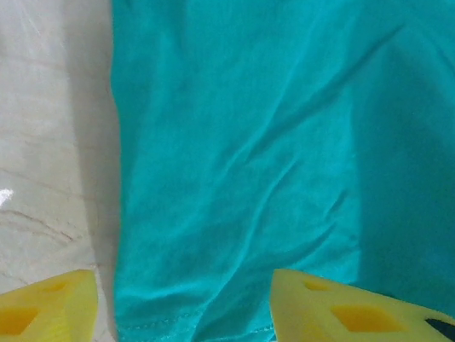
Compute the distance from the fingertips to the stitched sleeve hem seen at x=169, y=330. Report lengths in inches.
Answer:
1.5
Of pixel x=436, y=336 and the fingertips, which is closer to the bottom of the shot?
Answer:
pixel x=436, y=336
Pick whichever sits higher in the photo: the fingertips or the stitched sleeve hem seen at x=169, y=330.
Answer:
the fingertips
